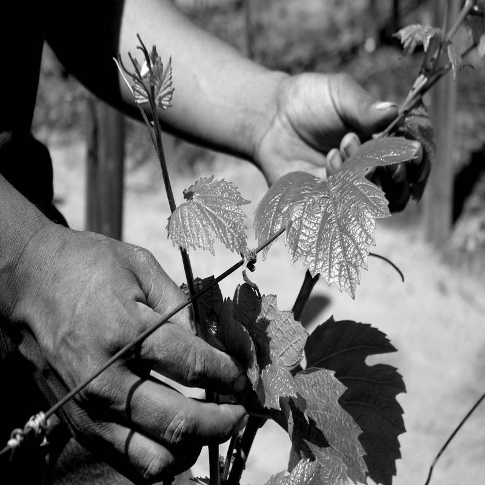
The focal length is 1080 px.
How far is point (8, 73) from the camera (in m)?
0.78
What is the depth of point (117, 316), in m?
0.59
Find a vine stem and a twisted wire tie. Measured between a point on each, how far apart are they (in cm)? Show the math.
Vine stem: pixel (185, 262), depth ≈ 60.0 cm
Twisted wire tie: pixel (30, 425), depth ≈ 57.1 cm
Offset across the image ≈ 11.7 cm
Depth offset = 60.0 − 57.1 = 2.9 cm
Total distance = √(offset across the image² + depth offset²) = √(11.7² + 2.9²) = 12.1 cm
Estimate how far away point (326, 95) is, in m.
0.88
